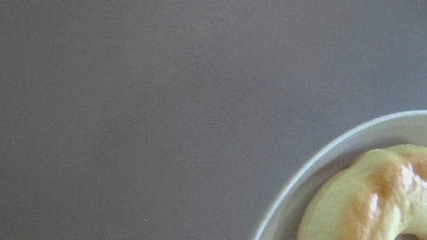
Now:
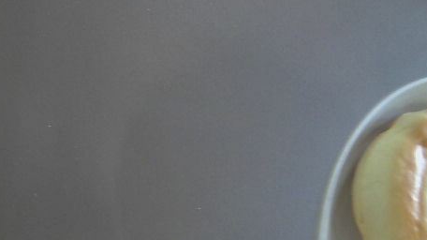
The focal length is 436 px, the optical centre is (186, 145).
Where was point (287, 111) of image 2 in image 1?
[261, 121]
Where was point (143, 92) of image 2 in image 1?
[103, 90]
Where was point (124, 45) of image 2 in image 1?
[86, 38]
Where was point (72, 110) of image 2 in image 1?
[21, 104]
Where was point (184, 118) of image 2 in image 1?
[145, 121]
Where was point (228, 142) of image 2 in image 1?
[192, 151]
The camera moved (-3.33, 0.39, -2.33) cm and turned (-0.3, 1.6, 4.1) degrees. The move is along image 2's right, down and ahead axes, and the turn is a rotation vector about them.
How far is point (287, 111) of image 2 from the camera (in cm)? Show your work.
Match in image 1: (261, 121)
Lens distortion: small
Corrected for the turn = (261, 121) rotated by (0.3, -1.6, -4.1) degrees = (247, 114)
Parallax in x = 247 − 287 = -40 px
Pixels from centre = 247 − 186 = 61 px
Depth = (focal length × move right − pixels from centre × move ahead) ÷ parallax = (436 × (-3.33) − 61 × (-2.33)) ÷ (-40) = (-1451.88 − (-142.13)) ÷ (-40) = -1309.75 ÷ (-40) = 32.7 cm
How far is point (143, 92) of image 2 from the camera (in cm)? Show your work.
Match in image 1: (103, 90)
Lens distortion: small
Corrected for the turn = (103, 90) rotated by (0.3, -1.6, -4.1) degrees = (86, 94)
Parallax in x = 86 − 143 = -57 px
Pixels from centre = 86 − 186 = -100 px
Depth = (focal length × move right − pixels from centre × move ahead) ÷ parallax = (436 × (-3.33) − (-100) × (-2.33)) ÷ (-57) = (-1451.88 − 233) ÷ (-57) = -1684.88 ÷ (-57) = 29.6 cm
